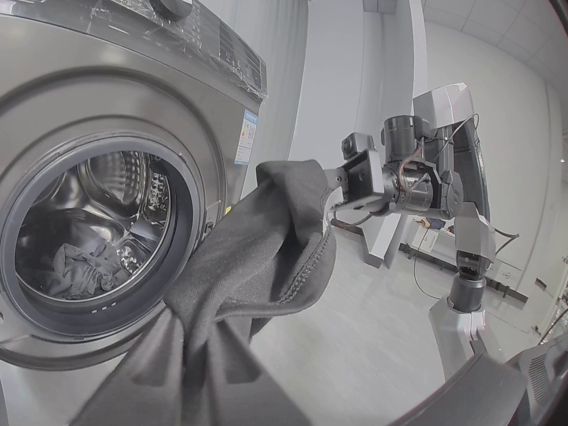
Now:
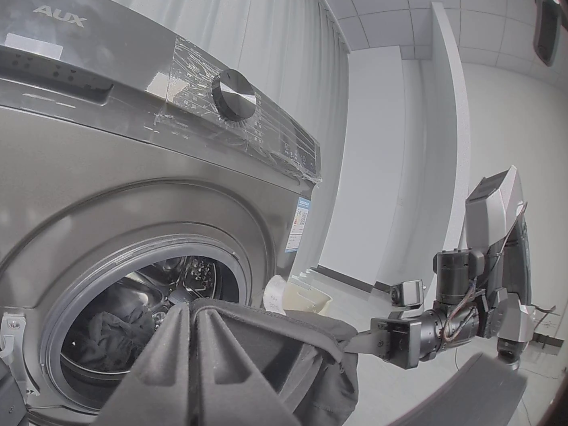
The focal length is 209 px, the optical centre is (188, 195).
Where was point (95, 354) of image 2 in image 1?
[61, 285]
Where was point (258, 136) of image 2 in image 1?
[196, 38]
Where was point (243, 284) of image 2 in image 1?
[195, 188]
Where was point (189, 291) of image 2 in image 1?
[152, 224]
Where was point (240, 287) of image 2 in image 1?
[192, 192]
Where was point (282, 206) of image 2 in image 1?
[228, 115]
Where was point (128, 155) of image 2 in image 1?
[66, 45]
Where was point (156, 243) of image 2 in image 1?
[98, 135]
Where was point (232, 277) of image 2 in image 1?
[182, 183]
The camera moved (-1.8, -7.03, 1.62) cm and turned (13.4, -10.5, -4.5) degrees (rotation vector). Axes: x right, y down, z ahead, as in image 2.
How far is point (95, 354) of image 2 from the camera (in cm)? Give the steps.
In image 1: (61, 285)
Lens distortion: too large to triangulate
Depth ≈ 32.5 cm
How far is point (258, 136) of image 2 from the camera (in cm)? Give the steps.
In image 1: (196, 38)
Lens distortion: too large to triangulate
Depth ≈ 26.2 cm
